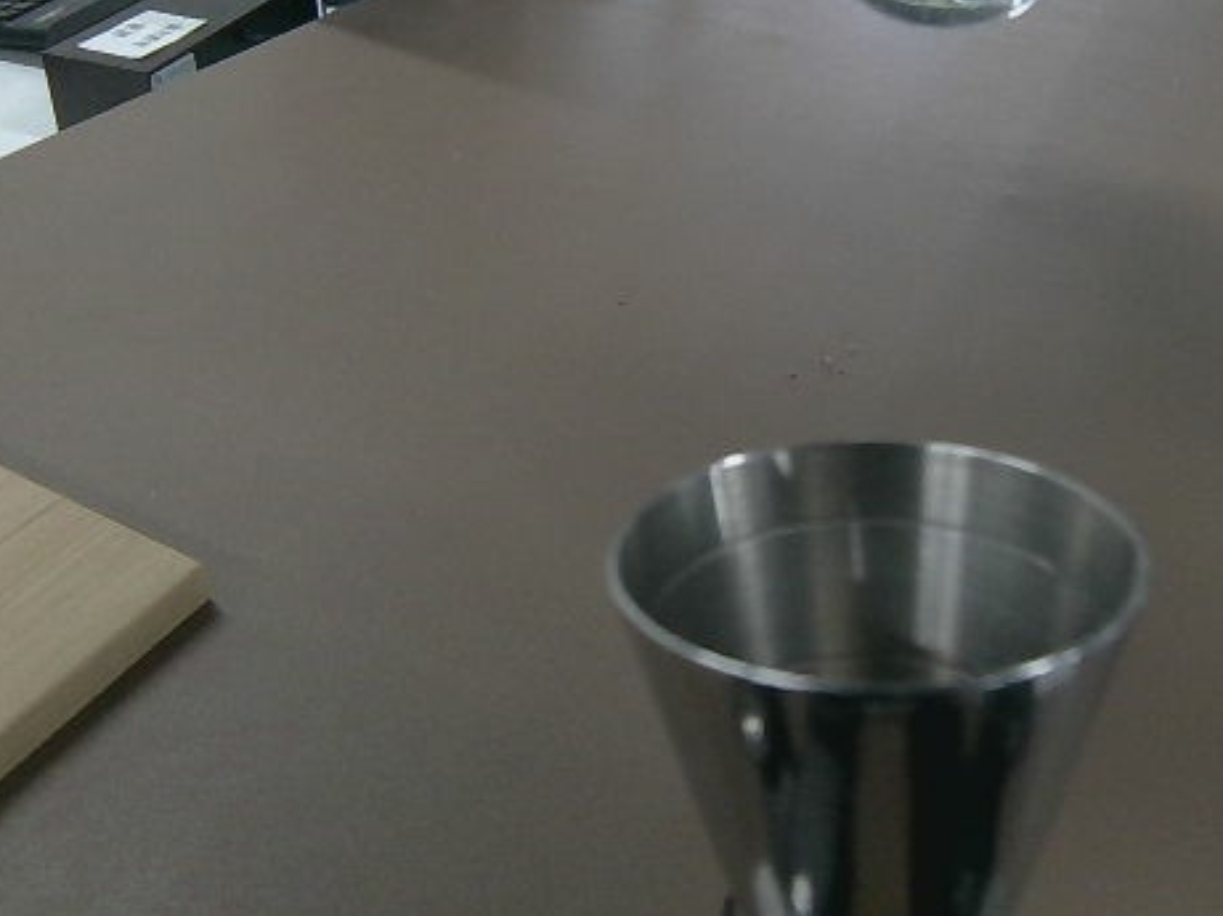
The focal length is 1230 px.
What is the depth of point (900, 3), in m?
0.193
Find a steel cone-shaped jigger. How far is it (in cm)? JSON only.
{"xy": [882, 627], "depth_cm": 13.5}
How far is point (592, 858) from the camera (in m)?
0.358
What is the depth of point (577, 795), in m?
0.375
